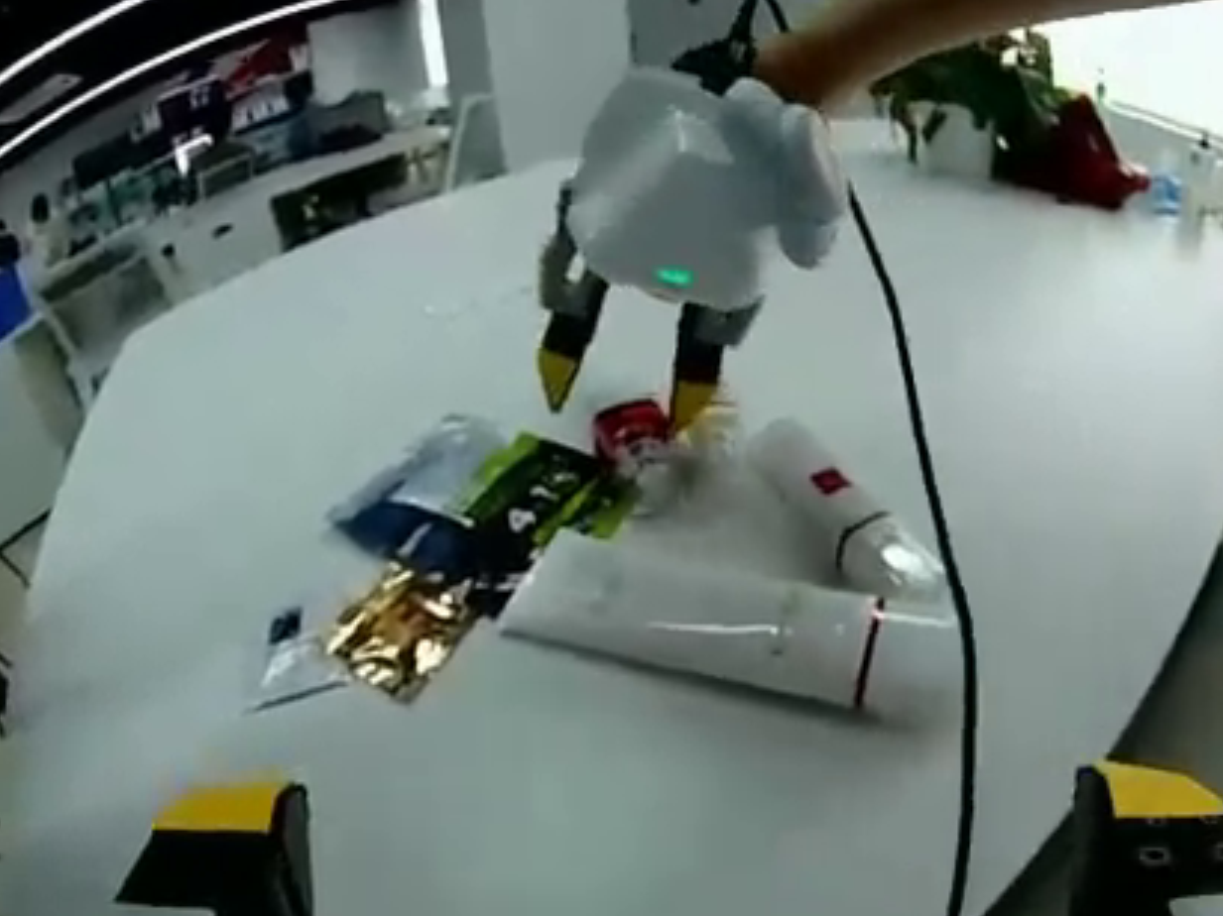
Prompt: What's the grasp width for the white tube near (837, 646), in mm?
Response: 42 mm or so.

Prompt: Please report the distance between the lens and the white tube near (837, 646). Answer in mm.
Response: Roughly 217 mm from the viewpoint.

